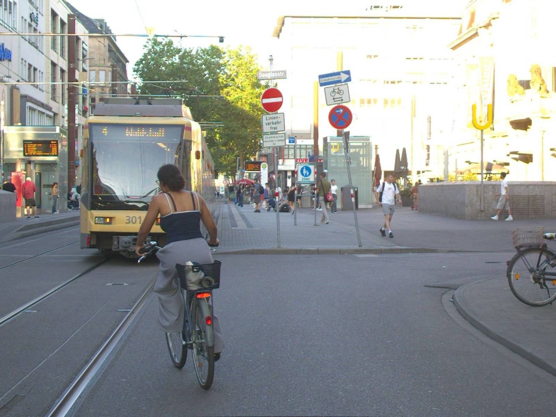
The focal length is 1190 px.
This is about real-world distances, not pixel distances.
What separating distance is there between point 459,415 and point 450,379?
5.25 ft

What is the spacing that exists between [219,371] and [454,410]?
1.82 m

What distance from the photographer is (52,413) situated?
324 inches

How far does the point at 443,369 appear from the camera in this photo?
34.1ft

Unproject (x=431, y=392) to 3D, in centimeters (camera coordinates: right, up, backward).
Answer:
(118, -141, -918)

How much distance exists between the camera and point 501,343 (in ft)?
40.6

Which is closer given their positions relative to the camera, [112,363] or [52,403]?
[52,403]

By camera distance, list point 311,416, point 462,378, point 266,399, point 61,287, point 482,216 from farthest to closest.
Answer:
point 482,216 > point 61,287 > point 462,378 > point 266,399 > point 311,416

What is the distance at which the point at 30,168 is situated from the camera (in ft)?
178

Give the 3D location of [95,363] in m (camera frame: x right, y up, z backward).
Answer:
(-1.60, -1.35, -10.47)

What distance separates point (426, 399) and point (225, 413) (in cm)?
159

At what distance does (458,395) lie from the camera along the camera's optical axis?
9.04 meters

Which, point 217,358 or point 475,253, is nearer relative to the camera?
point 217,358

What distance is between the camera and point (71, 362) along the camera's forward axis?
10.6 m

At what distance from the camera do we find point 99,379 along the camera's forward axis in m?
9.87

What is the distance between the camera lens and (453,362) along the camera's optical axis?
10.8m

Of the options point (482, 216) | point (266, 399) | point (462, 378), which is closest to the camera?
point (266, 399)

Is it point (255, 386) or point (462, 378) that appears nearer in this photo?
point (255, 386)

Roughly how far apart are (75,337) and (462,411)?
200 inches

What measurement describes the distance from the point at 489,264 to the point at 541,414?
52.4 ft

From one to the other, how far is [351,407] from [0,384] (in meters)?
2.85

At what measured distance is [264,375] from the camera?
9.78 m

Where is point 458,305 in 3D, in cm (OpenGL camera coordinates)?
(244, -131, -1608)
